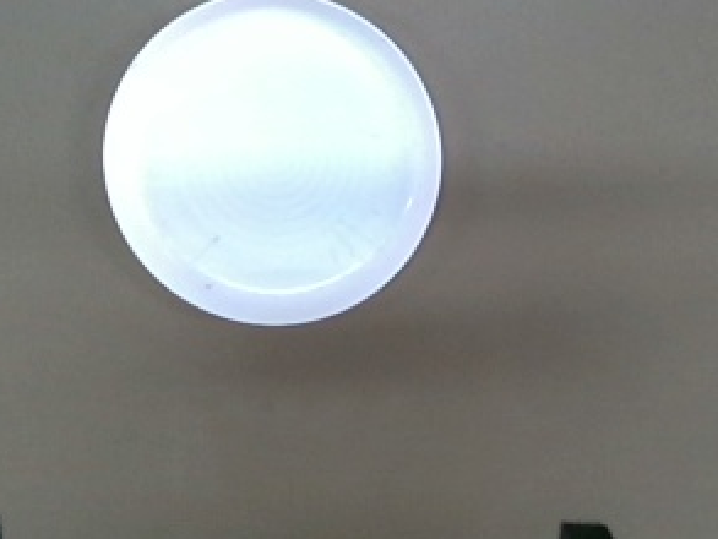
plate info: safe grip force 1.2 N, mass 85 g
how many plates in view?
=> just one
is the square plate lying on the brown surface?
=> The plate is round, not square.
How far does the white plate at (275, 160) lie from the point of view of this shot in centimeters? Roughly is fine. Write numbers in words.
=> fifty-two centimetres
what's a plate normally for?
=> holding or serving food
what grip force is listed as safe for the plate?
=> The listed safe grip force for the plate is 1.2 N.
